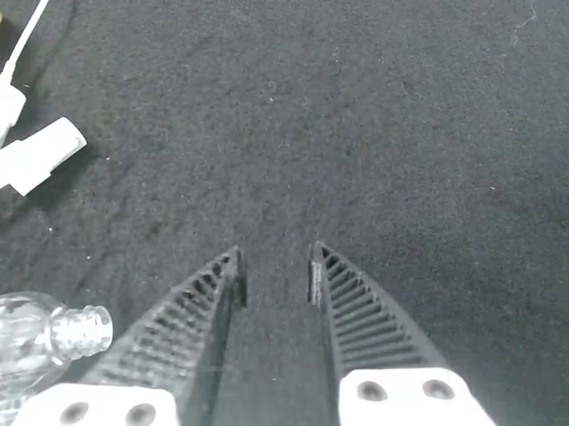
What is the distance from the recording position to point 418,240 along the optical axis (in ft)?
0.63

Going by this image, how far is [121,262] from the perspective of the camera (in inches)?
7.65

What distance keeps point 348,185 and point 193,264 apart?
0.283 ft

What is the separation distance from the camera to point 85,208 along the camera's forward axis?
0.20 meters

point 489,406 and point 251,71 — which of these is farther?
point 251,71

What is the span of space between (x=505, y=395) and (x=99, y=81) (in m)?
0.26

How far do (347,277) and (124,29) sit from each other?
8.47 inches

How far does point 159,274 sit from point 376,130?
0.13m

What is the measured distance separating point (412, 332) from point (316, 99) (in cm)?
15.5

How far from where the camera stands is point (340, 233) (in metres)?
0.20

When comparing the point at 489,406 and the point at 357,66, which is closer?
the point at 489,406

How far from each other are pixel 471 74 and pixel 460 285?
0.12 m

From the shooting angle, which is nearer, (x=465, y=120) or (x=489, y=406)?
(x=489, y=406)

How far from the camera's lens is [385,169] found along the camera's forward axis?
20.6 centimetres

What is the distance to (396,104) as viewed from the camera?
22.0 cm

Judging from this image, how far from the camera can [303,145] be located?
0.21m

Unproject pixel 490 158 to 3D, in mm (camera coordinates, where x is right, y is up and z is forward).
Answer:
(102, 28, 206)

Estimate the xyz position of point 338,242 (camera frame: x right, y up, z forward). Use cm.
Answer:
(2.3, -1.4, 19.3)

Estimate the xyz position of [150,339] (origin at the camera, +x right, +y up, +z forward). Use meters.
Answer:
(-0.034, -0.031, 0.098)

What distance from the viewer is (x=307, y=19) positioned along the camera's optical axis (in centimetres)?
24.3

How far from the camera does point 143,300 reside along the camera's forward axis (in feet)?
0.61
